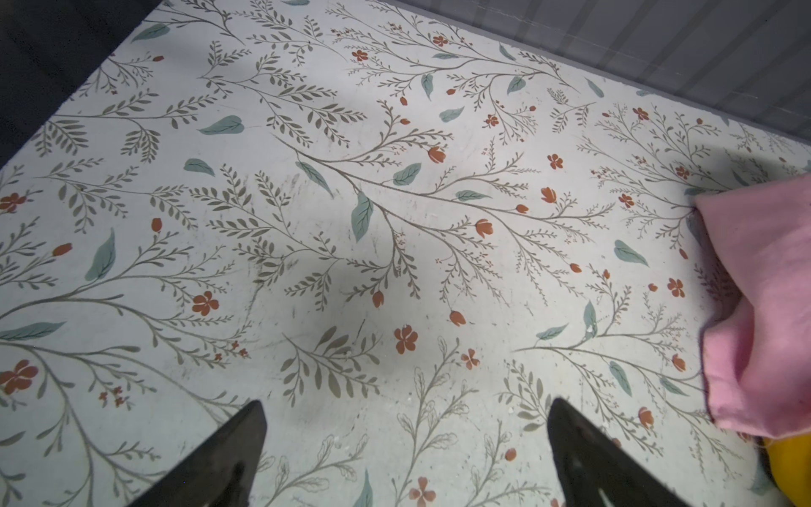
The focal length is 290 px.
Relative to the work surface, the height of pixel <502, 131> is 0.000 metres.
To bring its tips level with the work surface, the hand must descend 0.087 metres.
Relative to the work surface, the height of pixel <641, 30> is 0.029 metres.
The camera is 0.192 metres above the work surface.
